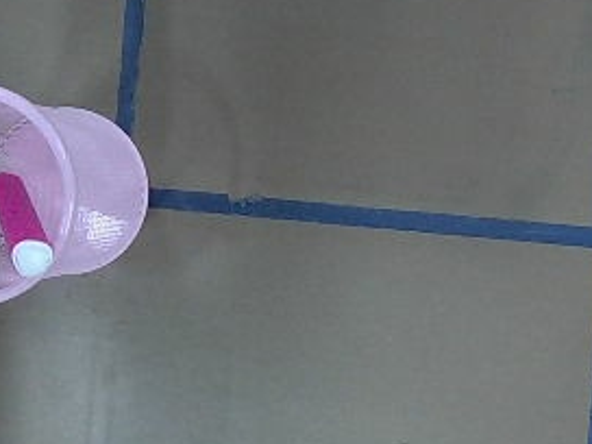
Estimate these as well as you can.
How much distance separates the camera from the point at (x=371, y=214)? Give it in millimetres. Roughly 492 mm from the viewpoint.
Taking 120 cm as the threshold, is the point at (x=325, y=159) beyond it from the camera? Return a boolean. false
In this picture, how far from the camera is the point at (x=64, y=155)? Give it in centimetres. Somewhere near 41.7 cm.
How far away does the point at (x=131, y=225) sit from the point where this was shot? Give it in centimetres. 49.8 cm, roughly.
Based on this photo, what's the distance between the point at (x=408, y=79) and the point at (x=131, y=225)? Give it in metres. Around 0.150 m, point to point.
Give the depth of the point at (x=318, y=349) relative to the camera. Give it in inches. Roughly 19.7 in from the viewpoint.
